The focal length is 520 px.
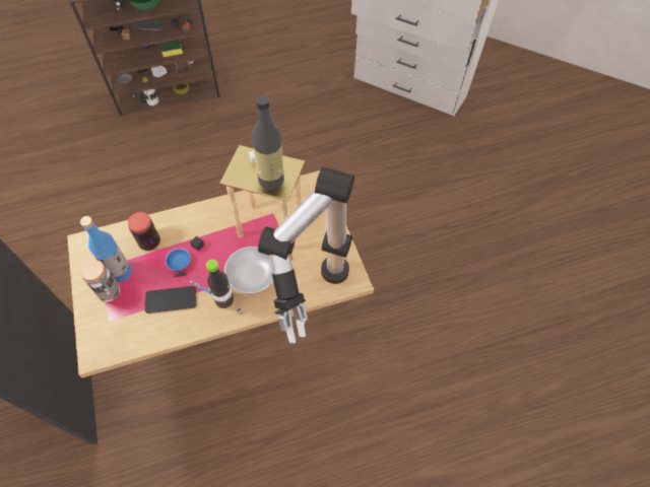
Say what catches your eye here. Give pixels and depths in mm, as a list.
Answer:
- phone [170, 299]: 1599 mm
- jar [100, 280]: 1491 mm
- bottle [218, 285]: 1473 mm
- bowl [178, 260]: 1677 mm

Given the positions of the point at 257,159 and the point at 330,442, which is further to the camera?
the point at 330,442

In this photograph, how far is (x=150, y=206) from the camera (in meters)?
2.64

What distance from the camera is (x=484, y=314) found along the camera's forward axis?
2.37m

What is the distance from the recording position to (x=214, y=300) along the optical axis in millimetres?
1569

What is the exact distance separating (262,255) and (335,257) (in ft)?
0.88

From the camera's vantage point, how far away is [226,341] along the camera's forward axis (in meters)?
2.27

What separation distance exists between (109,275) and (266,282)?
1.568 ft

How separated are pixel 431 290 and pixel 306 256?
0.93 m

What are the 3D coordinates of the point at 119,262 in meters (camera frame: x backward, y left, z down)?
(-1.559, 0.632, 0.058)

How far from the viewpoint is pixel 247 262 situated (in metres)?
1.68

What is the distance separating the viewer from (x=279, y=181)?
1455 mm

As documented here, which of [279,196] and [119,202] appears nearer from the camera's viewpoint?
[279,196]

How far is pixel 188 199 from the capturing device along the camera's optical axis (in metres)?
2.67

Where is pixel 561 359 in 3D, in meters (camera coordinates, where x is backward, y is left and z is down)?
(-2.269, -1.000, 0.494)

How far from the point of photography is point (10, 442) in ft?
6.65

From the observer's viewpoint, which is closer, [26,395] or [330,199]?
[330,199]

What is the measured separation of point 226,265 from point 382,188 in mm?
1303
